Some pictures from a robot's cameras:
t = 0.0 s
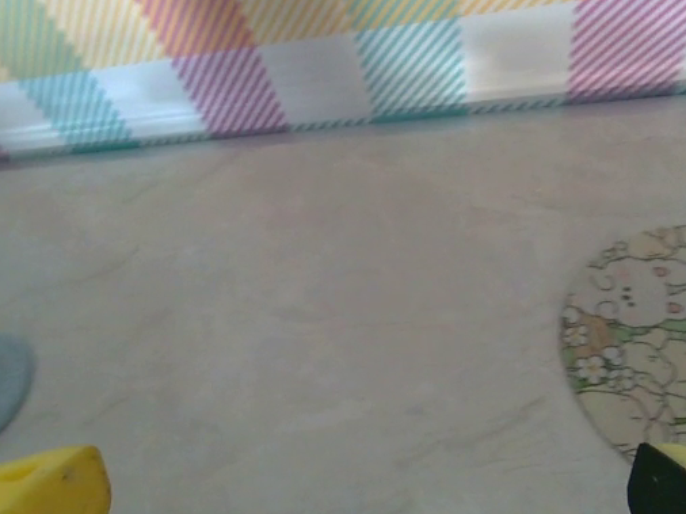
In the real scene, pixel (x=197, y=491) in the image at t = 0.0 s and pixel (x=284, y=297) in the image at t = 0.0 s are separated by 143 millimeters, point to point.
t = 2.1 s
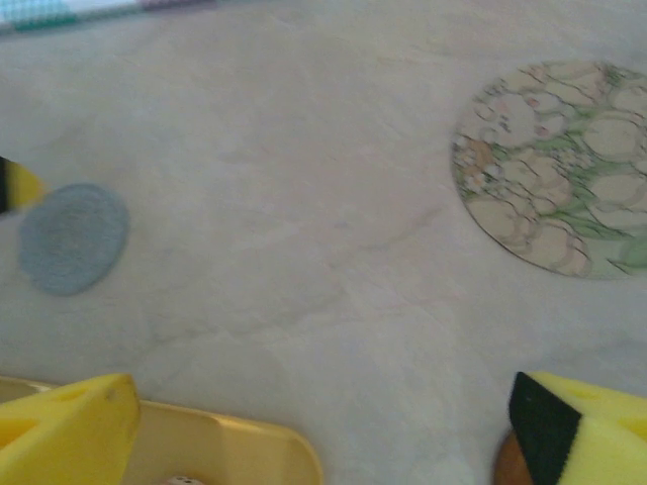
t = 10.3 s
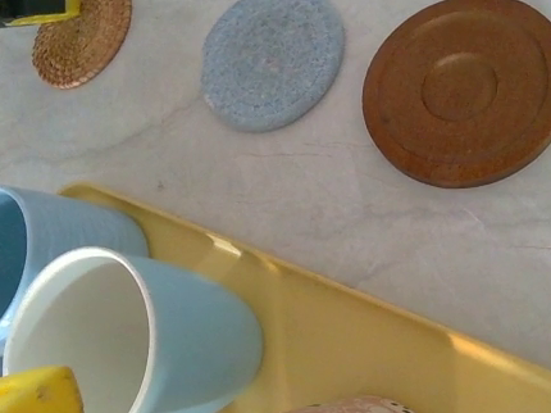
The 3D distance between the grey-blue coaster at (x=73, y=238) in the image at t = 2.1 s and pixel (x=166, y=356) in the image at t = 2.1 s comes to 141 millimeters.
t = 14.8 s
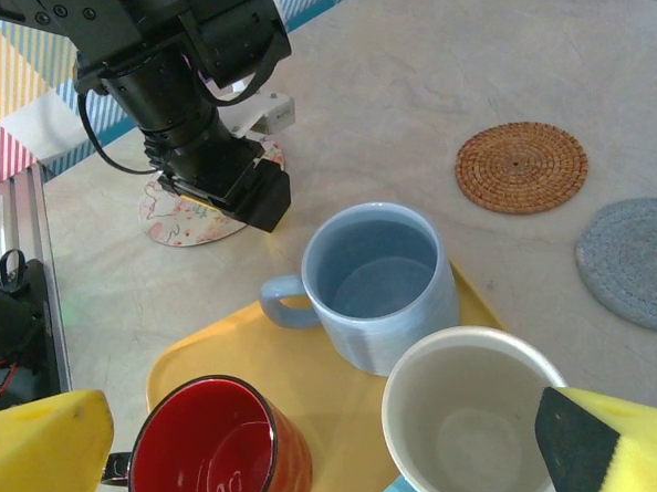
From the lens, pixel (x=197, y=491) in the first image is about 328 millimeters away.
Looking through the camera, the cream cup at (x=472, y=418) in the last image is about 278 millimeters away.
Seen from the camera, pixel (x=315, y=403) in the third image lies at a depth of 258 millimeters.
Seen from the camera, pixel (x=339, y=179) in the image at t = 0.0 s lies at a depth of 460 millimeters.
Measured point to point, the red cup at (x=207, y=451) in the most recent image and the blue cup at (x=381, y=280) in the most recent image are 179 millimeters apart.
